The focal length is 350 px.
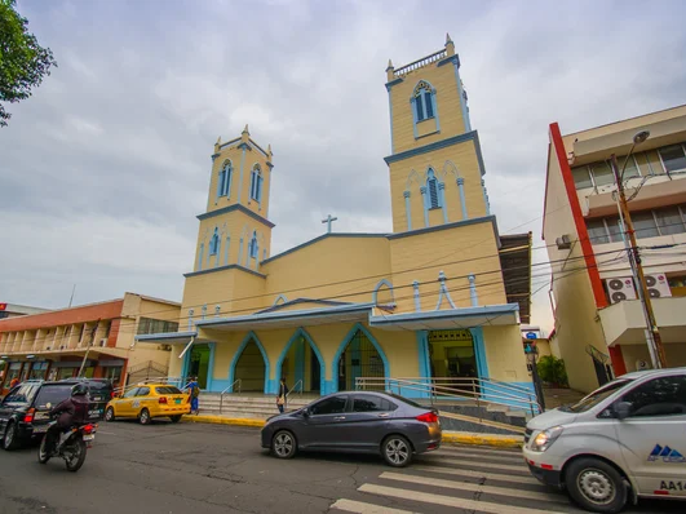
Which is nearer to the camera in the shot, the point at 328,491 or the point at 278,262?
the point at 328,491

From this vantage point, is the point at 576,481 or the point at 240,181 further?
the point at 240,181

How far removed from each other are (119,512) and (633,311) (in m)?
16.0

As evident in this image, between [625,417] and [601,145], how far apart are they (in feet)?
56.8

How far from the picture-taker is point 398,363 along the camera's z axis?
15444 millimetres

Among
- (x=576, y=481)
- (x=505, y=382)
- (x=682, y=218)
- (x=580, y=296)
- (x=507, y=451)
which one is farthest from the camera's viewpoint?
(x=580, y=296)

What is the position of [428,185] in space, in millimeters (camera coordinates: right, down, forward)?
(4263, -3635, 17983)

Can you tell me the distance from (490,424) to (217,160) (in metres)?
24.3

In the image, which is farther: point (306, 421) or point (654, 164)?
point (654, 164)

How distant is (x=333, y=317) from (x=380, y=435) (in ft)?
29.5

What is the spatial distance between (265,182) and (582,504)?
25962mm

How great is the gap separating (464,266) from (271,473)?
11.9 meters

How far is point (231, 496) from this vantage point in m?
5.00

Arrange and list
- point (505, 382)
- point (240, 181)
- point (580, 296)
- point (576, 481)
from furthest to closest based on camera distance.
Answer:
1. point (240, 181)
2. point (580, 296)
3. point (505, 382)
4. point (576, 481)

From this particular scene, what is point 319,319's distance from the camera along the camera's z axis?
16.3 meters

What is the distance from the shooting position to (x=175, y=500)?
15.8 ft

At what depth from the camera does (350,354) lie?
18.3 metres

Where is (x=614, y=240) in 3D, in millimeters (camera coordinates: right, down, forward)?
(12636, -759, 17078)

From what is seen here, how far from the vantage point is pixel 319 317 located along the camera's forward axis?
15793 millimetres

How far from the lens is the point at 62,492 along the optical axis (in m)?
5.11

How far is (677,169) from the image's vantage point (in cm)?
1697

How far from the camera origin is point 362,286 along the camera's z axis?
762 inches

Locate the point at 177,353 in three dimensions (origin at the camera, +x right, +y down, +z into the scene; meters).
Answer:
(-10.70, 6.20, 22.03)
